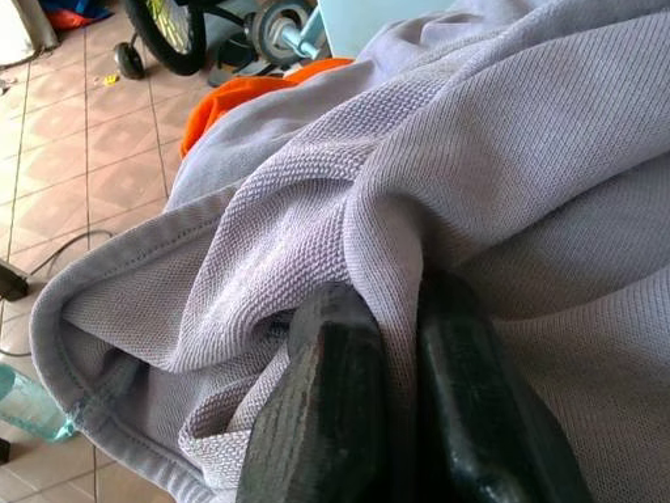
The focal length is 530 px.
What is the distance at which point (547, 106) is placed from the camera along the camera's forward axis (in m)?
0.08

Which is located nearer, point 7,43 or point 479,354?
point 479,354

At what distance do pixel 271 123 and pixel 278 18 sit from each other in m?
1.11

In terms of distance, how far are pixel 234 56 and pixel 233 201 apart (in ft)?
4.11

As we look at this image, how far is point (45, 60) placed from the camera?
150.1cm

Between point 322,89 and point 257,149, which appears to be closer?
point 257,149

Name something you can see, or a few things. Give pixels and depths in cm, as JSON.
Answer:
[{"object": "lilac garment", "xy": [542, 152], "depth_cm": 8.4}]

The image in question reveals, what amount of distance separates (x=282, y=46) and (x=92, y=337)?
46.09 inches

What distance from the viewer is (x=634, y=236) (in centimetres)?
8.8

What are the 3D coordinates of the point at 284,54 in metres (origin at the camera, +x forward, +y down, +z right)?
(1.207, -0.445, -0.113)

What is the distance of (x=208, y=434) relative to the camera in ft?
0.36

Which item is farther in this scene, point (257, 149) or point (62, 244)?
point (62, 244)

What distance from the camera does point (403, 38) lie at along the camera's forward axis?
192 mm

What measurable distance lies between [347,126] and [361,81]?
0.309ft

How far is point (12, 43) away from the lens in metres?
1.48

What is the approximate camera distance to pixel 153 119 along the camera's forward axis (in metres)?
1.24

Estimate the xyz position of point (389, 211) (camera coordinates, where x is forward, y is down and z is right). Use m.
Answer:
(0.083, -0.006, 0.008)

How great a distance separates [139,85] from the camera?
133.0 centimetres
